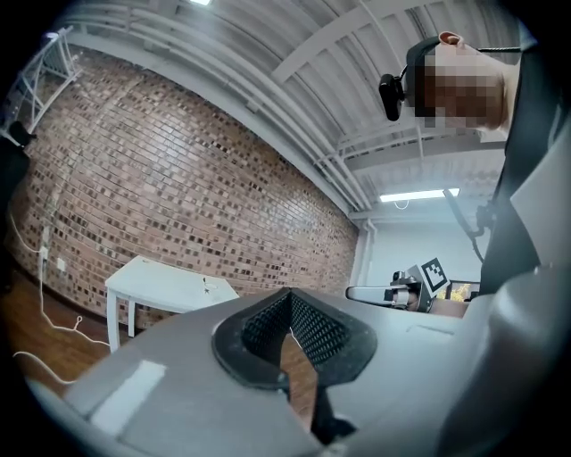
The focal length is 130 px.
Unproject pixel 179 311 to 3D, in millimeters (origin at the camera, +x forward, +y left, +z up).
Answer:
(493, 524, -429)

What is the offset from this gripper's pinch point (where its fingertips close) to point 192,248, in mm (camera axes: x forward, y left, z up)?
(907, 816, -156)

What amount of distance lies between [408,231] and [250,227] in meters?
3.230

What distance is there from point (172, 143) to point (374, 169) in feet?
8.159

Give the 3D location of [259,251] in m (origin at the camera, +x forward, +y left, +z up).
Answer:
(1.459, 0.298, -0.298)

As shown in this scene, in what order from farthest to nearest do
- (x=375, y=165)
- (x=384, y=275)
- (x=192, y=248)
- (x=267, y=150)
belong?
(x=384, y=275) > (x=375, y=165) > (x=267, y=150) > (x=192, y=248)

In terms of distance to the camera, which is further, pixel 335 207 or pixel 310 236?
pixel 335 207

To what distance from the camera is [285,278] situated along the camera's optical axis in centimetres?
170.4

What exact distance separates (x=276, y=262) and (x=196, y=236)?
93.7 centimetres

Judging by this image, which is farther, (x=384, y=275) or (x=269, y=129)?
(x=384, y=275)

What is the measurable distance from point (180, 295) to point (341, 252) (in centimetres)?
278.2

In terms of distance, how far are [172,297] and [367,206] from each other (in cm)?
319.2

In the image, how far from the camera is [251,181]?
4.571 feet

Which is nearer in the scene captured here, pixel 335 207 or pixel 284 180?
pixel 284 180

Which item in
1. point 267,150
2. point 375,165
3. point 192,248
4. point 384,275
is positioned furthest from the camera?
point 384,275

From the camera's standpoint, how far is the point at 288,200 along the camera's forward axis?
174.8cm

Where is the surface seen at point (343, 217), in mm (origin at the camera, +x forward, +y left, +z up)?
(2796, -1239, 154)

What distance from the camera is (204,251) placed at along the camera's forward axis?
1.088m

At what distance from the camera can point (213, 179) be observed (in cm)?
113.4

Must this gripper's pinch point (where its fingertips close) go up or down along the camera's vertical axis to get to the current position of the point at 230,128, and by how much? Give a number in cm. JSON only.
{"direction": "up", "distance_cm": 108.9}

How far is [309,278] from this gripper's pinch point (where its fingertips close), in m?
2.100

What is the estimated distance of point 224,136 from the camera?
1169 millimetres

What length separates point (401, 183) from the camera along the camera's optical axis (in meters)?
2.097

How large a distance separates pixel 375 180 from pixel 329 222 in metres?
1.302

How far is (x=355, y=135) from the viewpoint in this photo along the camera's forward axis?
1.534 meters

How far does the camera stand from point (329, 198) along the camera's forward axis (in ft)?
7.945

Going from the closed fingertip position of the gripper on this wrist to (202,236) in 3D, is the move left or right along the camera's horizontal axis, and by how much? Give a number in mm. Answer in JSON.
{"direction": "left", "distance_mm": 743}
